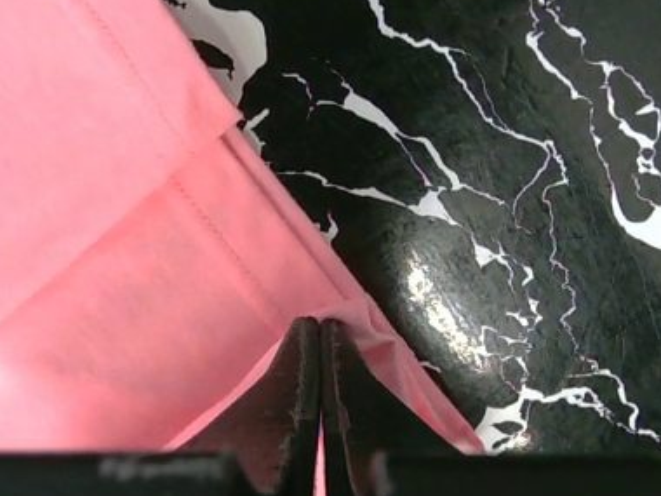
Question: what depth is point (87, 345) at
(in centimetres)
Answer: 19.3cm.

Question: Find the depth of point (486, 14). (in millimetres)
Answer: 180mm.

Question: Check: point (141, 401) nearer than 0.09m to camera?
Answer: No.

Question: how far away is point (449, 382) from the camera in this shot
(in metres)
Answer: 0.198m.

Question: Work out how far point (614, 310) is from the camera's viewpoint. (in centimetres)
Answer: 19.4cm.

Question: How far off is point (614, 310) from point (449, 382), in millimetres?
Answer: 51mm.

